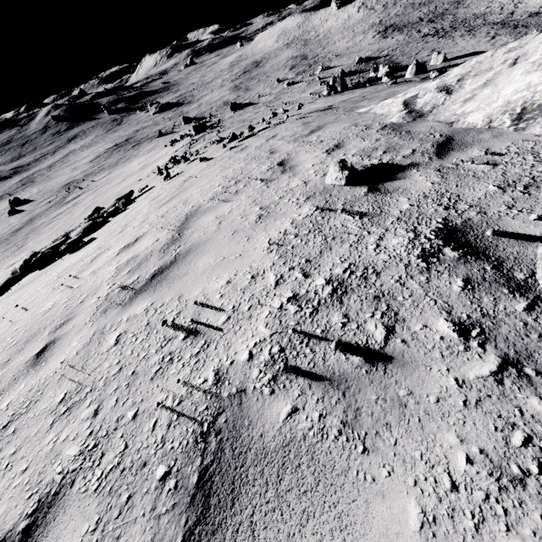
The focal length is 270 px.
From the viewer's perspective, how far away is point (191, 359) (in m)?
1.95

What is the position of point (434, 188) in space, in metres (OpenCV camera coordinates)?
(1.67, -0.84, 2.75)

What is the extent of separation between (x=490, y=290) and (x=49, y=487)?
283cm

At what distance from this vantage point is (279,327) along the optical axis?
6.15ft

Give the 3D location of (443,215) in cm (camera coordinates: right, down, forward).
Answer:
(149, -48, 234)

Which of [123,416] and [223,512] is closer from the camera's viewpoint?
[223,512]

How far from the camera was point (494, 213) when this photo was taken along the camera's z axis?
2.15m

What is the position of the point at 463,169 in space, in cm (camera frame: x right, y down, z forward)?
(206, -108, 289)

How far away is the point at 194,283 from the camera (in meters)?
2.82

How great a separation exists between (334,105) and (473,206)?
41.7ft

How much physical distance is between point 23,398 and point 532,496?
11.2ft

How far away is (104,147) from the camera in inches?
2223

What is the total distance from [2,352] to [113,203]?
10145 millimetres

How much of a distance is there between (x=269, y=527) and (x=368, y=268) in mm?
1620

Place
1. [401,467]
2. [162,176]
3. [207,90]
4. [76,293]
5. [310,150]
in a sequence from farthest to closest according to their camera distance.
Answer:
[207,90] → [162,176] → [310,150] → [76,293] → [401,467]

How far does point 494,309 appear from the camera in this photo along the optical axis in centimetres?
149

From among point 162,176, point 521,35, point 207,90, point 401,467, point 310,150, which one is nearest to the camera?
point 401,467

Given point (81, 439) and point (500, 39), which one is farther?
point (500, 39)

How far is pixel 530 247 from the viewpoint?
1.77 metres

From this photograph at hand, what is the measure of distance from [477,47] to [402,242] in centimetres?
4489

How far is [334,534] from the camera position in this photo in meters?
0.98

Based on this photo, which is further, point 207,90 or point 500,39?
point 207,90

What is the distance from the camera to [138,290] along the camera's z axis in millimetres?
3221
